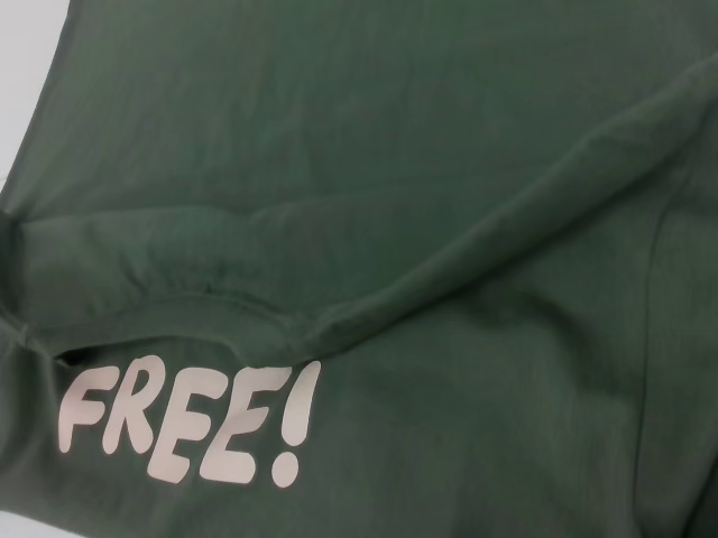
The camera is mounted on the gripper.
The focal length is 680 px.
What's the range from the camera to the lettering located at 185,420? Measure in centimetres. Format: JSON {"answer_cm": 31.5}
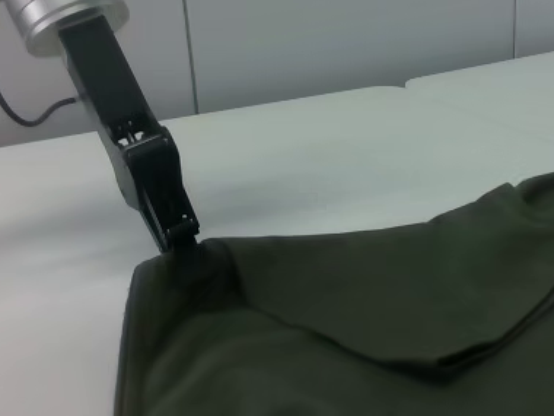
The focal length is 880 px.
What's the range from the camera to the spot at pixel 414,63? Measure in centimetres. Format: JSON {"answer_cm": 99.1}
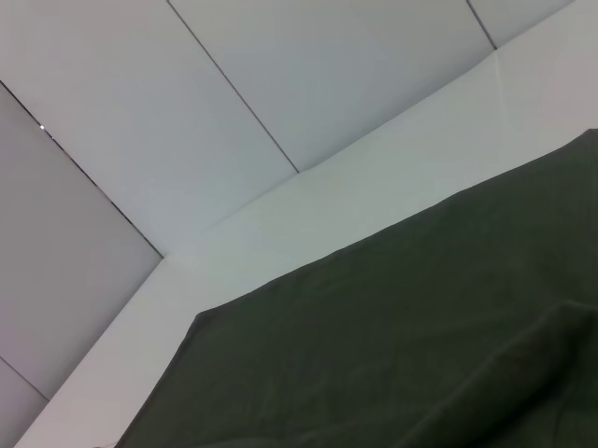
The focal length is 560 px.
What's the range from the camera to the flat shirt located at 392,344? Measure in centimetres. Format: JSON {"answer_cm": 41.1}
